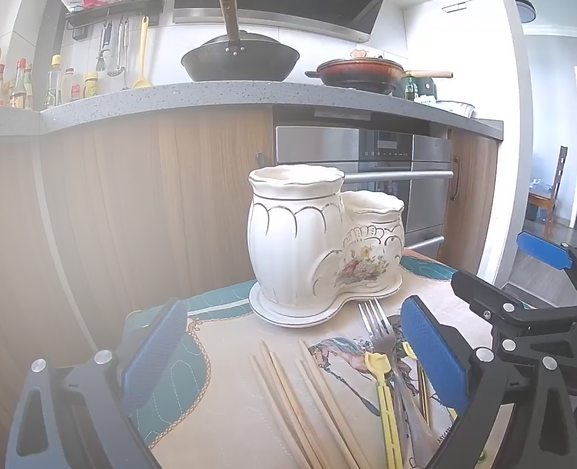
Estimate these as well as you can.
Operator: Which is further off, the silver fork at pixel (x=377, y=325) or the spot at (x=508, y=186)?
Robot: The spot at (x=508, y=186).
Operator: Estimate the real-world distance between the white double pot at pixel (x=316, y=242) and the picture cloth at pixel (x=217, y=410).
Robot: 15.9 cm.
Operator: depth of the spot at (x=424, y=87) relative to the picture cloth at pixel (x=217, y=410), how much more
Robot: 85.1 cm.
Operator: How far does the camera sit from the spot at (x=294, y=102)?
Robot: 45.5 cm.
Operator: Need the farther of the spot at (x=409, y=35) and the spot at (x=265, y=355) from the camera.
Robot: The spot at (x=409, y=35).
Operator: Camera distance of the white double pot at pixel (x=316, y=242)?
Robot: 21.5 cm.
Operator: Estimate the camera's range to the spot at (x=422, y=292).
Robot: 30.7 cm.
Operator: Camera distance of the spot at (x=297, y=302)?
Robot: 24.4 cm.
